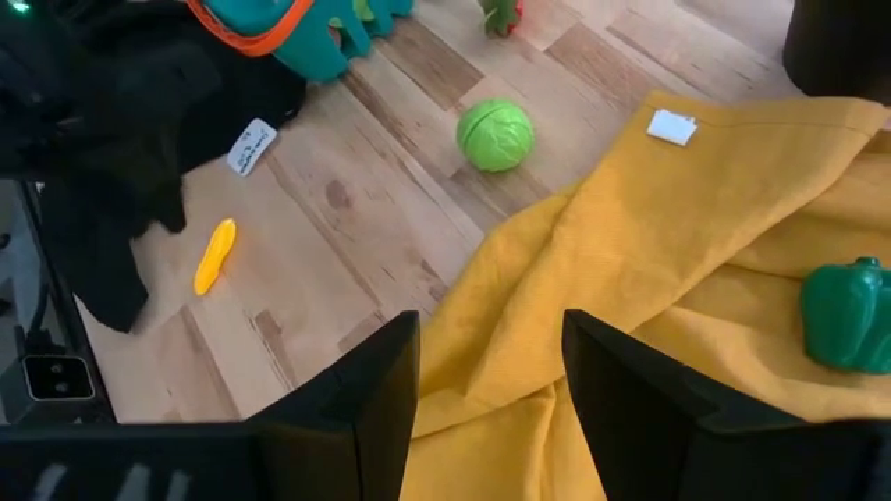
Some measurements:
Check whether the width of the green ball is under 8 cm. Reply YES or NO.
YES.

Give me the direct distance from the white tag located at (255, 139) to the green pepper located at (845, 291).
The direct distance between the white tag located at (255, 139) and the green pepper located at (845, 291) works out to 43.3 cm.

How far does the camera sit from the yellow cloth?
Seen from the camera, the yellow cloth lies at a depth of 26.1 cm.

